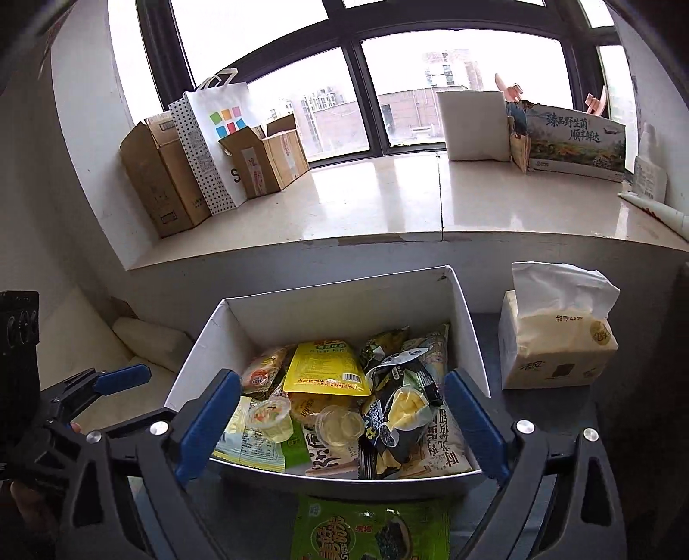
(1) Judge whether the tissue pack at (555, 340) lies more than 17 inches away from the camera. Return a boolean.
Solution: false
(2) Which is nearest the camera out of the paper bag at (215, 142) and the point at (482, 435)? Reply in plain English.
Solution: The nearer one is the point at (482, 435).
(3) Which object has the greater depth, the point at (407, 446) or the point at (195, 330)? Reply in plain English.
Solution: The point at (195, 330) is the farther one.
(4) What distance separates the point at (149, 150) from the camera? Reply in plain English.
Solution: Roughly 20.9 inches.
